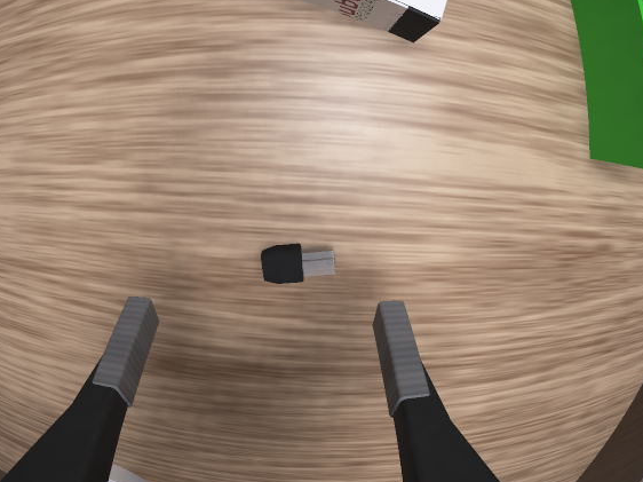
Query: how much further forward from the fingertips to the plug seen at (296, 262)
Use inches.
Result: 1.6 inches
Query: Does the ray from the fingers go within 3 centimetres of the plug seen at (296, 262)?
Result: yes
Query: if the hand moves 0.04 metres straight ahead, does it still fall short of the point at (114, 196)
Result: yes
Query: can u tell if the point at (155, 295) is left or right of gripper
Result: left
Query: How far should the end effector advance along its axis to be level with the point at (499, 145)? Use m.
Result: 0.067 metres
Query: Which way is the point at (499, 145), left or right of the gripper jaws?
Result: right
